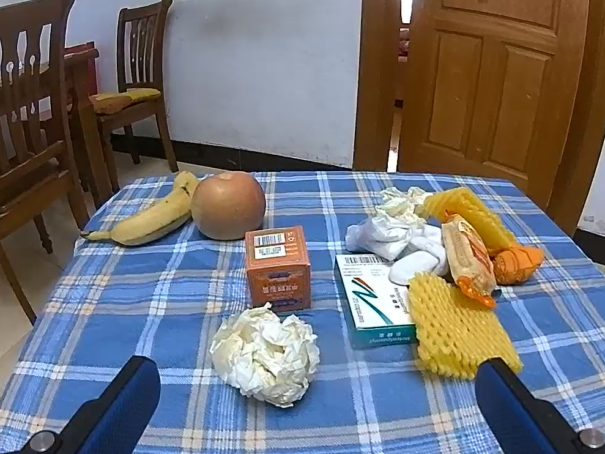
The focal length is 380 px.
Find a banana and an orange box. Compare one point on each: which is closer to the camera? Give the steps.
Banana: at (170, 212), depth: about 35.5 cm
Orange box: at (279, 264), depth: about 25.7 cm
Compare the depths: 25.7 < 35.5
Closer: orange box
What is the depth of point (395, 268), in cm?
29.0
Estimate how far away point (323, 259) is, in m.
0.343
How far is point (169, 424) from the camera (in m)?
0.199
